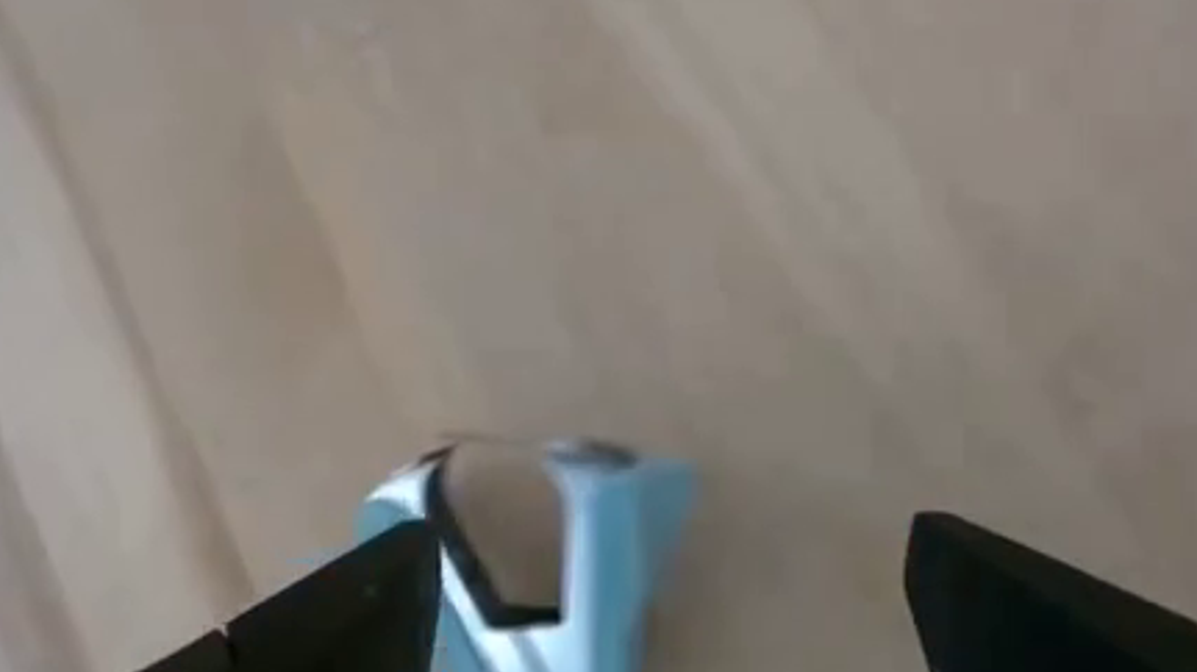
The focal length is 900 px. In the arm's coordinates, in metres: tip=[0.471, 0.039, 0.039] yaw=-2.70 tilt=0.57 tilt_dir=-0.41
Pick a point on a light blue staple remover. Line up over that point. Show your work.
Light blue staple remover: at (540, 659)
Going straight down, the gripper lands at: (743, 528)
Offset right in the image ≈ -0.026 m
Offset up in the image ≈ -0.018 m
Image right, in the arm's axes = (cos(yaw), sin(yaw)) = (cos(-2.70), sin(-2.70)) = (-0.904, -0.427)
Image up, in the arm's axes = (-sin(yaw), cos(yaw)) = (0.427, -0.904)
Move = offset right * image right + offset up * image up = -0.026 * (-0.904, -0.427) + (-0.018) * (0.427, -0.904) = (0.016, 0.027) m
Goal = tip + move = (0.471, 0.039) + (0.016, 0.027) = (0.487, 0.066) m
Distance to move = sqrt(0.016^2 + 0.027^2) = 0.031 m
Lined up before moving (within 0.02 m)? 0.031 >= 0.02, so no
